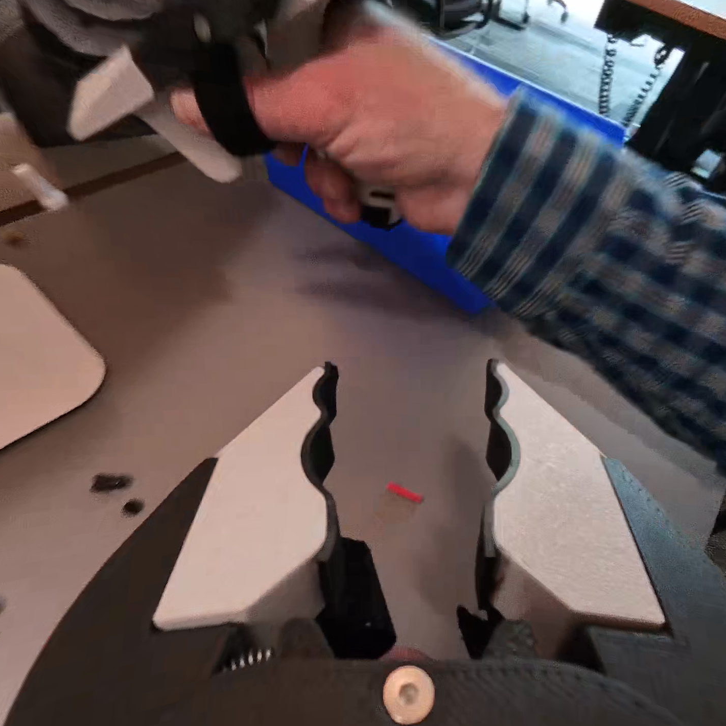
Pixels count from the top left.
In the comparison between the spot at pixel (317, 235) and the spot at pixel (310, 6), the closer to the camera is the spot at pixel (310, 6).
The estimated depth of the spot at pixel (391, 627) from the camera is 20.1 cm.
The straight-line distance between the spot at pixel (317, 235) and the spot at pixel (174, 592) is 38.9 cm.
The spot at pixel (635, 106) appears at a camera distance of 210.6 cm.
